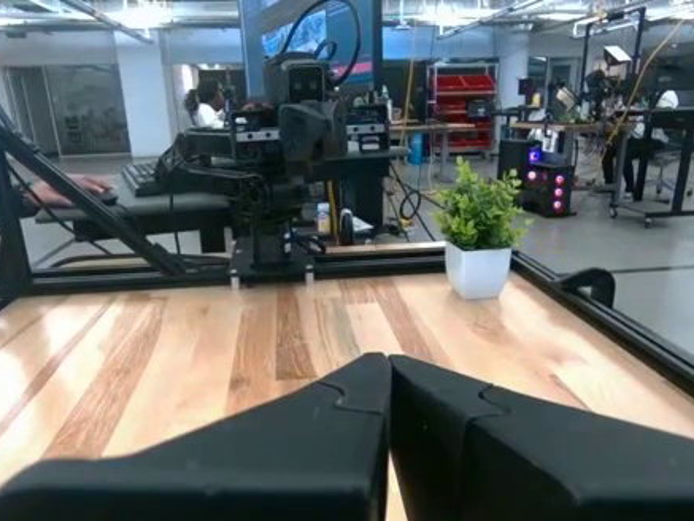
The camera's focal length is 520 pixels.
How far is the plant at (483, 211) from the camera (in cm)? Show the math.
Real size: about 8.8 cm
Opposite edges: (483, 177), (483, 248)
Apparent size = 248 - 177 = 71 px
Depth = focal length * real size / apparent size = 520 * 8.8 / 71 = 64.5 cm
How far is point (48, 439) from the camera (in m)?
0.408
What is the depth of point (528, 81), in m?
4.658
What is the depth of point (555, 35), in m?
4.736
